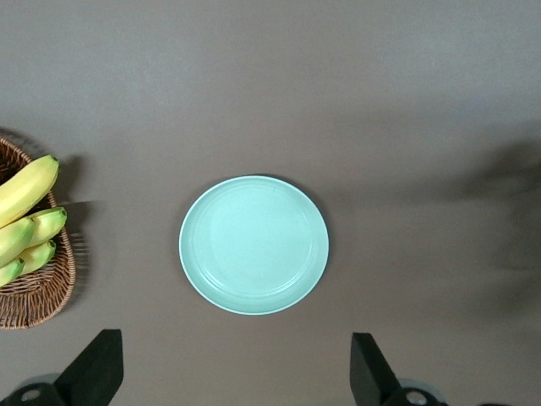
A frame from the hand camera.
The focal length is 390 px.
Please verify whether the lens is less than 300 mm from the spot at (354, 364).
yes
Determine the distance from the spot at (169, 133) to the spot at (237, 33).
around 14.9 cm
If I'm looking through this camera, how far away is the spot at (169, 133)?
around 49.6 cm
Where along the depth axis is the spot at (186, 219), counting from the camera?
around 50.4 cm
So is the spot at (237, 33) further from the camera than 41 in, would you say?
no
